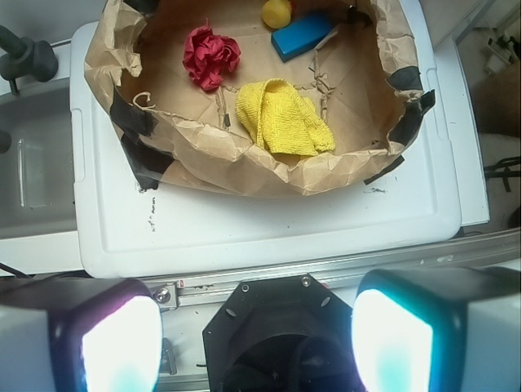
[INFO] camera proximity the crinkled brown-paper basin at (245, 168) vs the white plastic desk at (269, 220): The crinkled brown-paper basin
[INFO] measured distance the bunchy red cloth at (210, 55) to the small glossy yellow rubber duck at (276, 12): 0.088 m
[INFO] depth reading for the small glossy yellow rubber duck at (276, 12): 0.265 m
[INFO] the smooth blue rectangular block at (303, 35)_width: 0.034 m
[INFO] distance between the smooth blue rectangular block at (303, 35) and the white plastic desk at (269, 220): 0.198 m
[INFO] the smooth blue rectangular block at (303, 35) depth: 0.276 m
